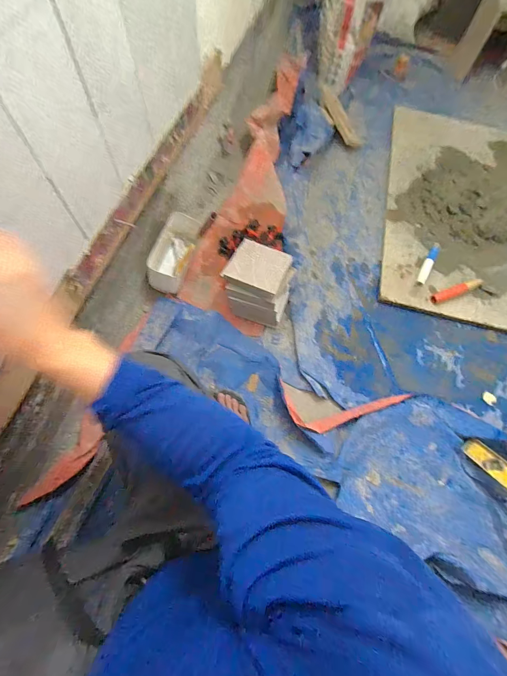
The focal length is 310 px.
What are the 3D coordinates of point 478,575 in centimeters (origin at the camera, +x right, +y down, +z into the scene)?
(52.0, 55.0, 70.6)

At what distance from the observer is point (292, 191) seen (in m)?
1.16

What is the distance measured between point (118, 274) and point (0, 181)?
14.98 inches

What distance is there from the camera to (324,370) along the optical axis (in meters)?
0.92

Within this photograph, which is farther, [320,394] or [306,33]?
[306,33]

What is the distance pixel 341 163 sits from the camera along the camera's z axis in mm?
1254

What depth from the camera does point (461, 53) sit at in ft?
4.90

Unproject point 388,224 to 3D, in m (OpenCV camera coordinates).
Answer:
(0.513, -0.434, 1.162)

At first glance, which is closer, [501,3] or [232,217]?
[232,217]

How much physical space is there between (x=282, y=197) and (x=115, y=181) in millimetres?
692

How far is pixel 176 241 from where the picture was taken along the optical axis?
1.02 m

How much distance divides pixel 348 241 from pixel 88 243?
2.911ft

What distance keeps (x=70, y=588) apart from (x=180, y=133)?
0.99m

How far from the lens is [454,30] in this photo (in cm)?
154.4

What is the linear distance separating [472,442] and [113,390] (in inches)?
37.99

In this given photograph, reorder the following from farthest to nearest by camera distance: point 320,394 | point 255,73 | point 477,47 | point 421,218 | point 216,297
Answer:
point 477,47
point 255,73
point 421,218
point 216,297
point 320,394

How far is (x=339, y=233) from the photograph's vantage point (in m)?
1.15

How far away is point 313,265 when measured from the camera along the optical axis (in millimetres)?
1068

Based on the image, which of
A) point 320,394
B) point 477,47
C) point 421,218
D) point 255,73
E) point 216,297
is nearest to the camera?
point 320,394

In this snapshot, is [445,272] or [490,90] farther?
[490,90]

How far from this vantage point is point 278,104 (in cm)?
117.0

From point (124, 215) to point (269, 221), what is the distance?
0.59 meters

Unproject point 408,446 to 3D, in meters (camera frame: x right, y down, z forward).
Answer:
(0.435, 0.306, 0.858)
